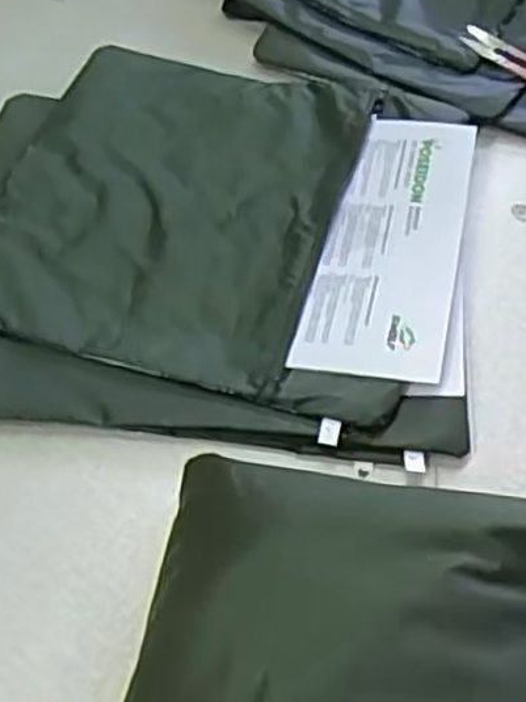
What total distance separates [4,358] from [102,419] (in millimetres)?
75

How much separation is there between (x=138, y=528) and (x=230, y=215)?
0.214 m

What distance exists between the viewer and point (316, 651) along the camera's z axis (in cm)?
37.9

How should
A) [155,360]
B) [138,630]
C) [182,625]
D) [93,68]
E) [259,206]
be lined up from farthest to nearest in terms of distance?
[93,68], [259,206], [155,360], [138,630], [182,625]

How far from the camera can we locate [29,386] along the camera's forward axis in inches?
20.59

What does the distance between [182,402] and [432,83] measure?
317 millimetres

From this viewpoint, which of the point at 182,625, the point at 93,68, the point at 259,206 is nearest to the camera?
the point at 182,625

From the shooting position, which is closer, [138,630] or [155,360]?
[138,630]

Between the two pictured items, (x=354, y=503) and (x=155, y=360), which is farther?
(x=155, y=360)

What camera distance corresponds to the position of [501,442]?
0.497 metres

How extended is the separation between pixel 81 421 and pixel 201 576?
0.138m

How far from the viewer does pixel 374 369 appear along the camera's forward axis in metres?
0.510

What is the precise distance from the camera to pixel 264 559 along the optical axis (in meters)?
0.407

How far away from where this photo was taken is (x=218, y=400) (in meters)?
0.508

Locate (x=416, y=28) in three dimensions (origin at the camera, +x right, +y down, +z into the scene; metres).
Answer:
(0.122, -0.256, 0.679)

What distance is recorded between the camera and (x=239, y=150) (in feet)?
2.047

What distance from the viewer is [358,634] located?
1.245ft

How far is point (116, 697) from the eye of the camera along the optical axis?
1.439ft

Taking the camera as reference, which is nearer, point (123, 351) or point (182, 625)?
point (182, 625)

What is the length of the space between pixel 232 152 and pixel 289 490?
0.279 metres

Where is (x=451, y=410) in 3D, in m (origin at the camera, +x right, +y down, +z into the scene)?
(0.105, 0.032, 0.496)

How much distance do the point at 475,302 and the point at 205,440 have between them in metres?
0.187

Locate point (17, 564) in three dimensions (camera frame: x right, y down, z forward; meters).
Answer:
(-0.125, 0.108, 0.475)
